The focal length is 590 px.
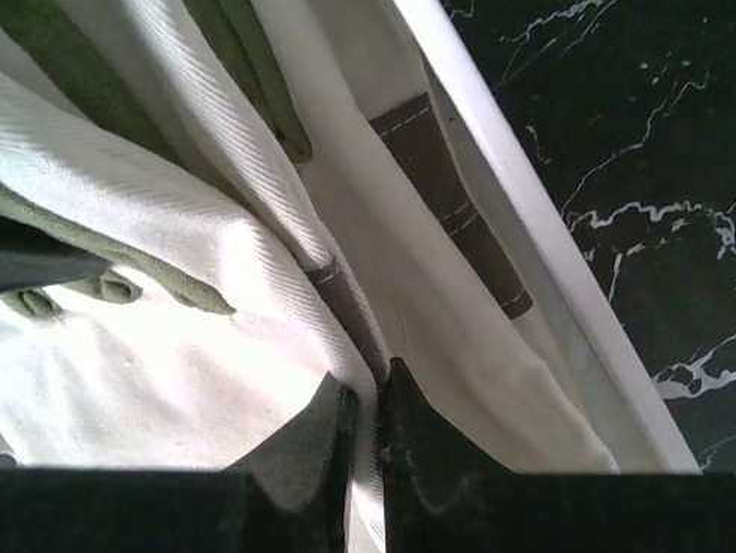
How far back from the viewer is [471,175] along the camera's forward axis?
0.171 m

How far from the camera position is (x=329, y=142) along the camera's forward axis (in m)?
0.153

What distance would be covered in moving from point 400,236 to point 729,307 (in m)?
0.119

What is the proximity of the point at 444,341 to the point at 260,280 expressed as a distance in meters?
0.073

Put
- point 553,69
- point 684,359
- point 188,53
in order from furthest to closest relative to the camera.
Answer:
1. point 684,359
2. point 553,69
3. point 188,53

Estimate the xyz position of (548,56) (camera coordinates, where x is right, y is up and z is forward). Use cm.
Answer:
(5.3, 6.4, 17.0)

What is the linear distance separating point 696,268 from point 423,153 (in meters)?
0.099

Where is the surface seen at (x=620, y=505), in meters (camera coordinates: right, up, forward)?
(0.014, -0.013, 0.031)

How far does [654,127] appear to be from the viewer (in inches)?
6.84

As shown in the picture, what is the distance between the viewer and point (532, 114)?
177 millimetres

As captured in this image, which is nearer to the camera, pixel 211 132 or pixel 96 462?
pixel 211 132

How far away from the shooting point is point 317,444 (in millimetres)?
87

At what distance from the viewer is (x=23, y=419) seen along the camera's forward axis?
0.183 metres

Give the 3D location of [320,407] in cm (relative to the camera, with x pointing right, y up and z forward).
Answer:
(-0.8, -2.3, 10.5)

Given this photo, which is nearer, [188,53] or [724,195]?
[188,53]

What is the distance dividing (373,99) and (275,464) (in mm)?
112

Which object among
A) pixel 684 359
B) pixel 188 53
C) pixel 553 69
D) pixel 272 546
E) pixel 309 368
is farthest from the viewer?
pixel 684 359

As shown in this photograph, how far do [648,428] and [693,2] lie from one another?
137 millimetres

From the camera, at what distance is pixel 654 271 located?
0.190 meters

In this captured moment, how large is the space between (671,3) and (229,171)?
0.137 m

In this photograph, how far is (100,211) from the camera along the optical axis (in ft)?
0.305

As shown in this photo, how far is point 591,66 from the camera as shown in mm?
169

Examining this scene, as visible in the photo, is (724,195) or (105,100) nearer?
(105,100)
